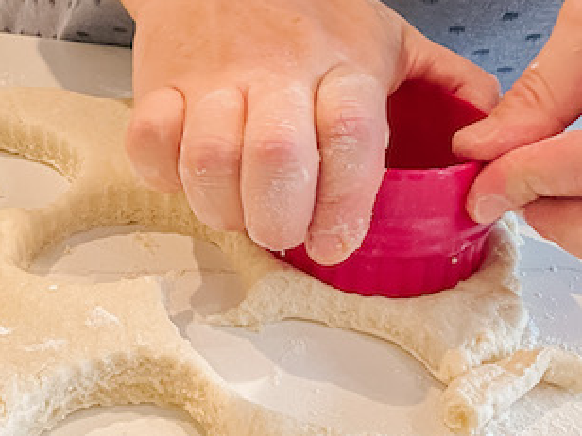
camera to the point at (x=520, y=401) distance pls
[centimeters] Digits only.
57.6
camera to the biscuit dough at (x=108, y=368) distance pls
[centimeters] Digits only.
56.4
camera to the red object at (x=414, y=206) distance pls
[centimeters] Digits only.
57.8
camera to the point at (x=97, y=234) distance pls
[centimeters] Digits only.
65.3
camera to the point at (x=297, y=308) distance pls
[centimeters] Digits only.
60.5
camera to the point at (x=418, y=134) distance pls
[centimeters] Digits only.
64.0
